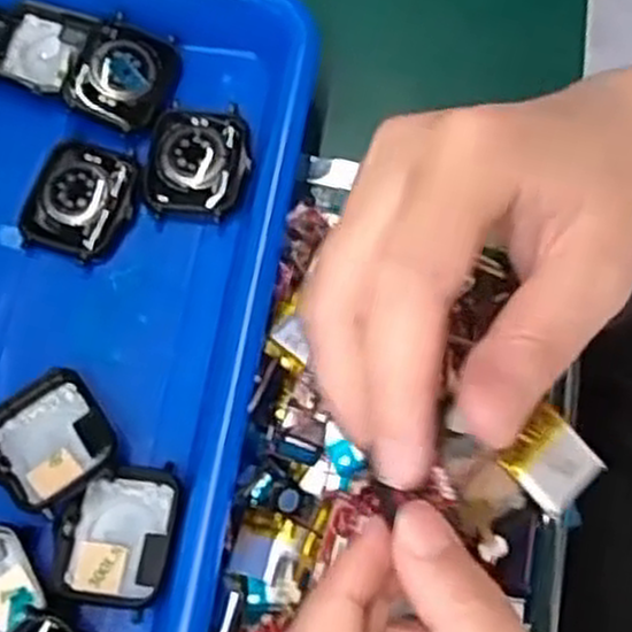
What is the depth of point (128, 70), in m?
0.343
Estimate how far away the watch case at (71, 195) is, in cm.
33.2
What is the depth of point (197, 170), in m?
0.335
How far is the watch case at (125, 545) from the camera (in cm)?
28.8
